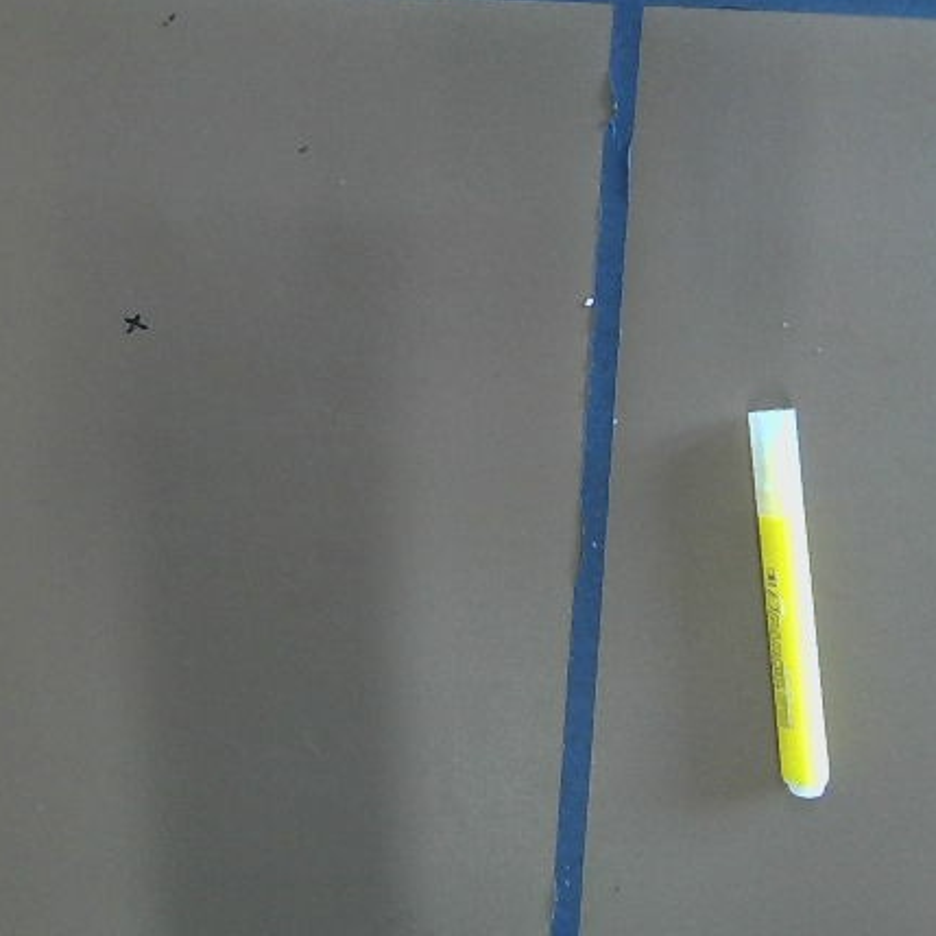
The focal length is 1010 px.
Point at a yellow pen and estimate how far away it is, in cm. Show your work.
Position in the image: (786, 581)
Opposite edges: (770, 412), (806, 796)
Size in pixels = sqrt((806 - 770)^2 + (796 - 412)^2) = 386 px
Actual size: about 13.2 cm
Depth = focal length * actual size / size in pixels = 1010 * 13.2 / 386 = 34.5 cm
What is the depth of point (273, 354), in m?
0.355
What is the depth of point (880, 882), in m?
0.354
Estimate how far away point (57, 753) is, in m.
0.362
